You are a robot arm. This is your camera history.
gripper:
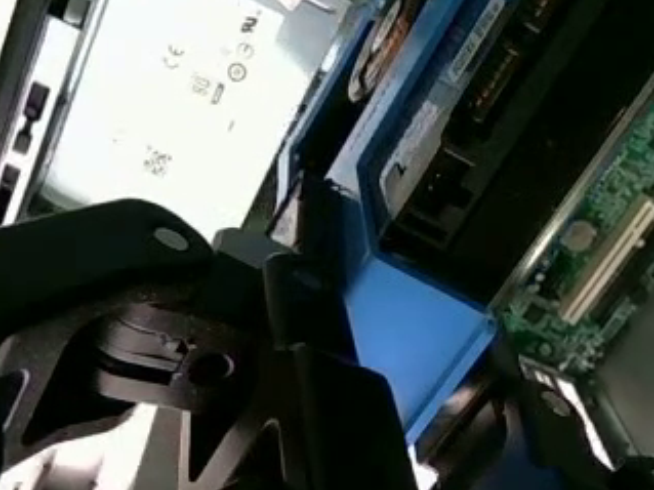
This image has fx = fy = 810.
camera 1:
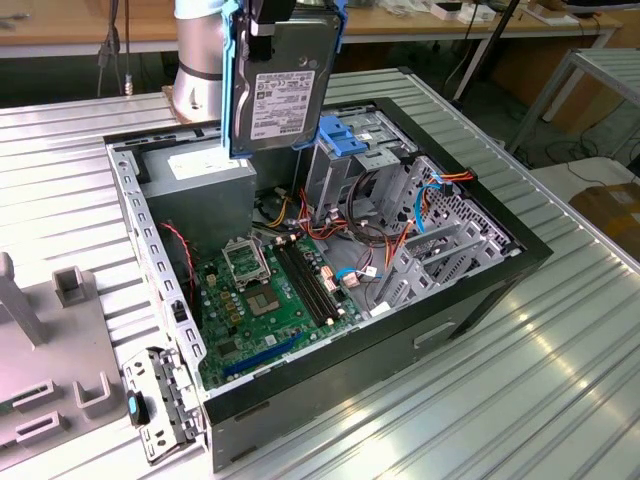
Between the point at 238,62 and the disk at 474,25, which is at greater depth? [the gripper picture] point at 238,62
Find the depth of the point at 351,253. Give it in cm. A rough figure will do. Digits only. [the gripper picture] 14
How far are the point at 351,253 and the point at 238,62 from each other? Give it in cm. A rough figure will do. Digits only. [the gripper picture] 18
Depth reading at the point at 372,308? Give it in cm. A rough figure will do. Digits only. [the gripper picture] 13
